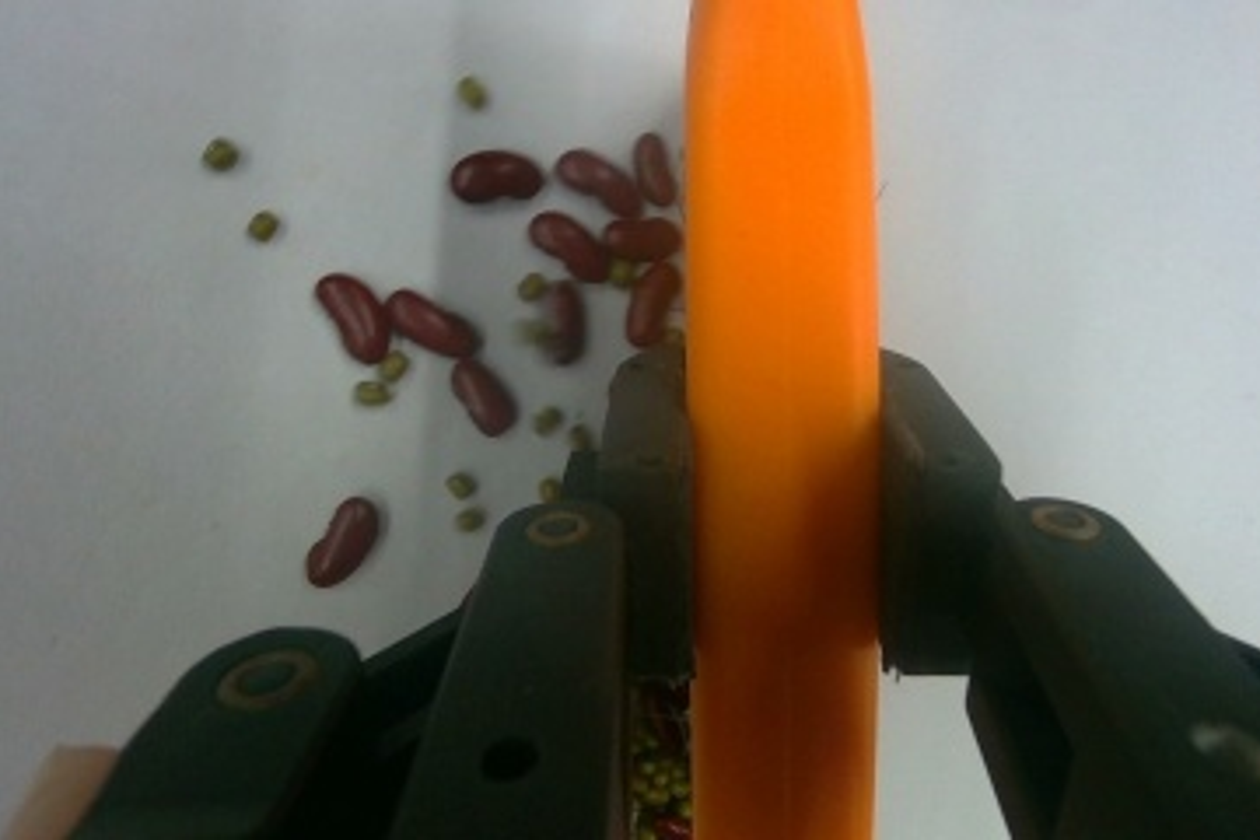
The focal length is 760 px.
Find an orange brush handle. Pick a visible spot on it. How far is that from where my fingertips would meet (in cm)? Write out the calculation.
Where the fingertips would meet: at (768, 478), depth ~ 11.2 cm
Orange brush handle: at (778, 166), depth ~ 7.4 cm
Ahead = object depth - fingertip depth = 7.4 - 11.2 = -3.8 cm
Right of the fingertips ~ -0.2 cm
Down from the fingertips ~ -3.3 cm
Distance = sqrt(ahead**2 + right**2 + down**2) = sqrt((-3.8)**2 + (-0.2)**2 + (-3.3)**2) = 5.0 cm
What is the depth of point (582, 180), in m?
0.143
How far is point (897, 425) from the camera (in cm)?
7.7
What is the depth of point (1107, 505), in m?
0.211
